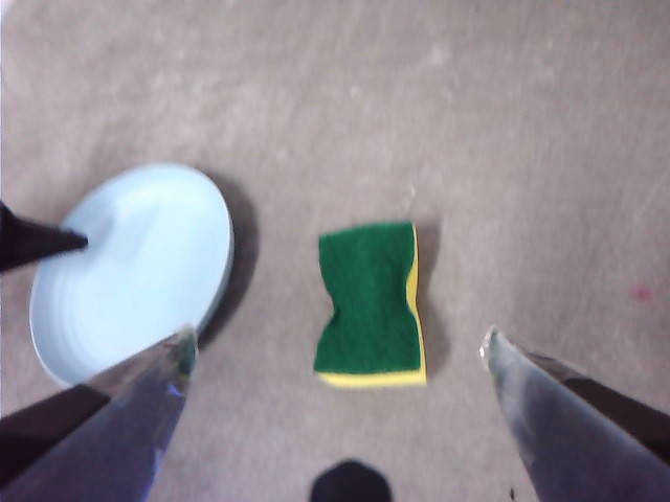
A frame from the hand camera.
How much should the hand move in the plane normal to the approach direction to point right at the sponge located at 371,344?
Right: 1.7 cm, down: 8.1 cm.
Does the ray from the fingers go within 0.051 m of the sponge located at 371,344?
no
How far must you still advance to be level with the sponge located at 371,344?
About 12.4 cm.
